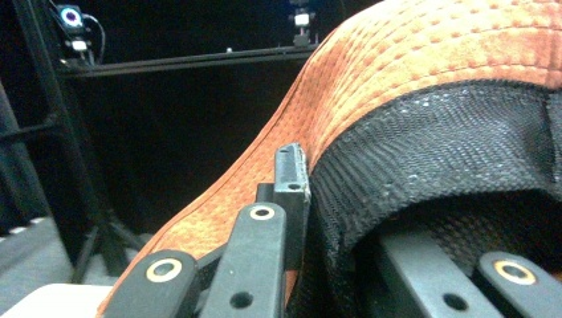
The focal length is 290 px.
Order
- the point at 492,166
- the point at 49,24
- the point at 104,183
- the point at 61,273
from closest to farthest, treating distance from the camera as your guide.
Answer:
the point at 492,166 → the point at 49,24 → the point at 104,183 → the point at 61,273

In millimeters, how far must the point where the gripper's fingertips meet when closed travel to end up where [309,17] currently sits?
936

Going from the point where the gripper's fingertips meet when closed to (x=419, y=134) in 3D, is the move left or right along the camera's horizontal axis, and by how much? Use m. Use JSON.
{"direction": "right", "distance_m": 0.025}

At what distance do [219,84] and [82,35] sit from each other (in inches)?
20.94

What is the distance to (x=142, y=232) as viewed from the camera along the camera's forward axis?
144.4 centimetres

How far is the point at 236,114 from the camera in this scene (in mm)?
1162

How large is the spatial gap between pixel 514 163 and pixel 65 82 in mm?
1427

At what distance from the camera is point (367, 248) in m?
0.072

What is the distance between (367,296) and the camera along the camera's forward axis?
74 millimetres

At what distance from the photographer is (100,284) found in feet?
4.514

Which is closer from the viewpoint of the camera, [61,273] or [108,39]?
[108,39]

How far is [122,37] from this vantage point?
1.107 metres

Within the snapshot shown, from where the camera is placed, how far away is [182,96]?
1.155 meters

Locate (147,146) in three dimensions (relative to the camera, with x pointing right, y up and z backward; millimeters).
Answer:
(-587, 57, -1263)

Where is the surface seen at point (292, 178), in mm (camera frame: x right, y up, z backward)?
(3, -6, -90)

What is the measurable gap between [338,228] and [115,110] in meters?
1.362

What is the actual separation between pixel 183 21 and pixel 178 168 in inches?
23.88

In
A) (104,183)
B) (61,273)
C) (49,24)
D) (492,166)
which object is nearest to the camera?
(492,166)

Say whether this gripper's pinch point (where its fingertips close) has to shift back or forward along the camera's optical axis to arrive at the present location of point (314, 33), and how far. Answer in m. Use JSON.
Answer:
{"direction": "forward", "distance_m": 0.860}

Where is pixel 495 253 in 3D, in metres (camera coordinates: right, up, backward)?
(0.047, -0.021, -0.062)

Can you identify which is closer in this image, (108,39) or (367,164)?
(367,164)

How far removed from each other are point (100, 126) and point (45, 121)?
187 millimetres

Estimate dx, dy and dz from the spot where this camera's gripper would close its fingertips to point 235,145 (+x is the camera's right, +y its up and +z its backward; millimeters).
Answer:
(-203, 68, -1101)

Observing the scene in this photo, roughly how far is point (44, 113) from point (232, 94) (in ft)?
2.497

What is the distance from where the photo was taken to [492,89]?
74 millimetres

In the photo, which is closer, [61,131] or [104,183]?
[61,131]

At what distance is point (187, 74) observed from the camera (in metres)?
1.111
